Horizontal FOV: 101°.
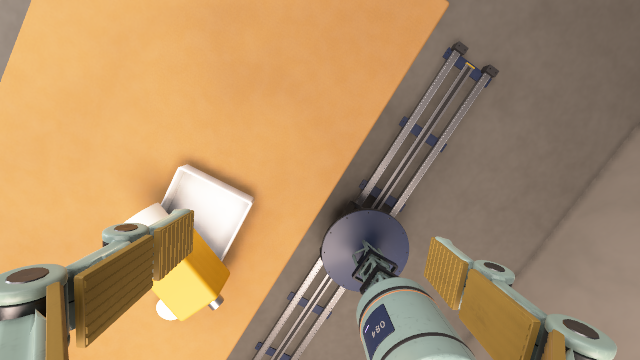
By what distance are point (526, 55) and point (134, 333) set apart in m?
2.34

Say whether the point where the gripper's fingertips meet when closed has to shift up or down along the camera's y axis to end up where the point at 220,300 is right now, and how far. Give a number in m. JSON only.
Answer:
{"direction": "down", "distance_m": 0.314}

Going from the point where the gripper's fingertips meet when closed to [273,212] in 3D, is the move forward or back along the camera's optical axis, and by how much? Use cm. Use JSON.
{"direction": "forward", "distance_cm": 67.8}

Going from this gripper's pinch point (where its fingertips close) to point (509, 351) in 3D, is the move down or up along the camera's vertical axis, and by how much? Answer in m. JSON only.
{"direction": "down", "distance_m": 0.030}

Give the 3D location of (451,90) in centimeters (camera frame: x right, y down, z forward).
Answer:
(76.5, -52.1, 153.6)

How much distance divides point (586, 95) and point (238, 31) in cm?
204.9

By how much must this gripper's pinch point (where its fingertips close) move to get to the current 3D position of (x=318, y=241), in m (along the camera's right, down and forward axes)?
(-0.004, 0.351, 1.511)

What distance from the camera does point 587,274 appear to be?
1.50m

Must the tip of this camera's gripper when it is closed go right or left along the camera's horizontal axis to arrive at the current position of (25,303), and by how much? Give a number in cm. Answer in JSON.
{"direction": "left", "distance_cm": 9.6}

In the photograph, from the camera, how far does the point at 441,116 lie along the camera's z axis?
5.129 ft

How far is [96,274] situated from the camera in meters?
0.11

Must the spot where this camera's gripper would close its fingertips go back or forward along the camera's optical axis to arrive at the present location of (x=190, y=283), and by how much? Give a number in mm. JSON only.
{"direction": "forward", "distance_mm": 504}

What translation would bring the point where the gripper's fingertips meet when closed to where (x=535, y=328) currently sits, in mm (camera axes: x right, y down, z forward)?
(96, 14, -89)

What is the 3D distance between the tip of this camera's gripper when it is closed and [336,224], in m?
1.24

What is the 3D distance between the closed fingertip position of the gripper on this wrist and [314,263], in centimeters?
160.7

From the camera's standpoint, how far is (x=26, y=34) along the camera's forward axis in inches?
28.92

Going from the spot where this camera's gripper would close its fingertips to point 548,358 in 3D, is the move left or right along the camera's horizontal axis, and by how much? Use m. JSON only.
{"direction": "right", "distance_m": 0.086}

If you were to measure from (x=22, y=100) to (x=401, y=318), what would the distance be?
127.5 cm

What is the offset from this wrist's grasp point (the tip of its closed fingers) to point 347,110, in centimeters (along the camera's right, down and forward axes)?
(9.1, -26.5, 62.4)

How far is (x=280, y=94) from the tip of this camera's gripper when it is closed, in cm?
68.7
